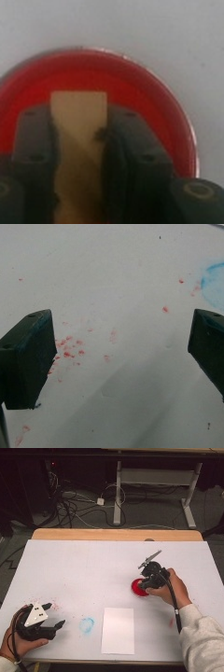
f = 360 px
- Less than 18 cm from the camera: is that where the small tan block at column 78, row 152 is? Answer yes or no.
- yes
- How far is the surface at column 218, row 198 from where the picture was taken? No need to be exact.
- 7 cm
- Quick one: the surface at column 145, row 168 or the surface at column 130, row 50, which is farther out from the camera?
- the surface at column 130, row 50
- Pick the farther one: the surface at column 55, row 33 or the surface at column 121, row 177.
- the surface at column 55, row 33
- How far from the surface at column 213, row 51 is the surface at column 218, row 198? No need to be exact.
- 9 cm
